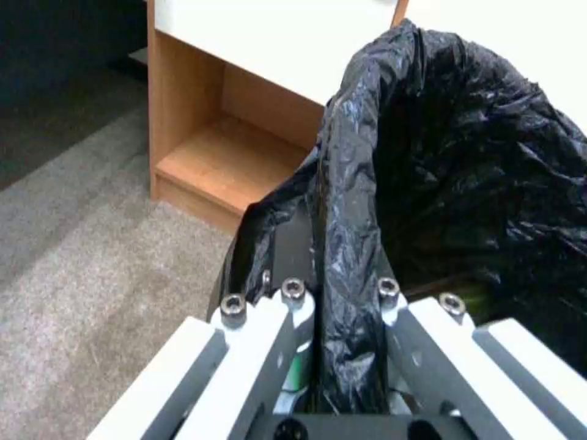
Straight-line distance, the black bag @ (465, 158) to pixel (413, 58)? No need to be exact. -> 3 inches
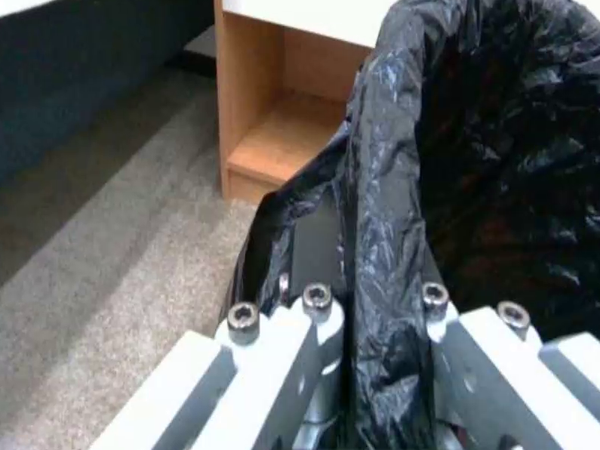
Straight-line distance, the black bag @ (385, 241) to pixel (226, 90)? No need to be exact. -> 24 inches
